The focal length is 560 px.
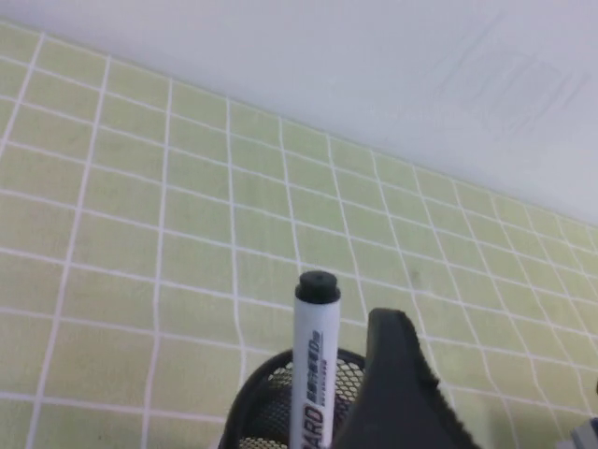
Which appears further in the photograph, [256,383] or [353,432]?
[256,383]

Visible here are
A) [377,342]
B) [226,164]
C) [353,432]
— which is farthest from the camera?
[226,164]

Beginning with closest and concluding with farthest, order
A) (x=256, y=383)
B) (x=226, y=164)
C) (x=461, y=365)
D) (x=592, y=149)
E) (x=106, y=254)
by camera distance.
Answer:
(x=256, y=383)
(x=106, y=254)
(x=461, y=365)
(x=226, y=164)
(x=592, y=149)

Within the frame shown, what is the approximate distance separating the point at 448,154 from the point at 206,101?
25.0 centimetres

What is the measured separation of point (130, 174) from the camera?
373 millimetres

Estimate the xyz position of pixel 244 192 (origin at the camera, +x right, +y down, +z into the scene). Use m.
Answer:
(-0.036, -0.029, 0.414)

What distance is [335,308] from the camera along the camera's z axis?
0.611 feet

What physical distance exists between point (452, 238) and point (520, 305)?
79 mm

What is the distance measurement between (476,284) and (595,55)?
23.2cm

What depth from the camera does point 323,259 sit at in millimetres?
403

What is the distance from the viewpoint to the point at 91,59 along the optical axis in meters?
0.438

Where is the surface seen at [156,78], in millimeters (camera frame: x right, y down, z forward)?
(-110, -124, 460)

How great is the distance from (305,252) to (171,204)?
9.8cm

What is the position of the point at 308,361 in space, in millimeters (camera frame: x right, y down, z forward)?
(5, 43, 190)

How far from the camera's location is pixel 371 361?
0.089 meters

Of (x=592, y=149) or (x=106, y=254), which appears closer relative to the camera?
(x=106, y=254)

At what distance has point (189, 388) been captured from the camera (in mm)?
288

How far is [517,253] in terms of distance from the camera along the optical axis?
533 mm

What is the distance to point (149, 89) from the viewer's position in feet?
1.461

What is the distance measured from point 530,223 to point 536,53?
17.7 centimetres

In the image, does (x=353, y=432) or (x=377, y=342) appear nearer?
(x=353, y=432)

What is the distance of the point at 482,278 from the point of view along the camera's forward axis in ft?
1.578

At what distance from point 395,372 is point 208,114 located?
402mm
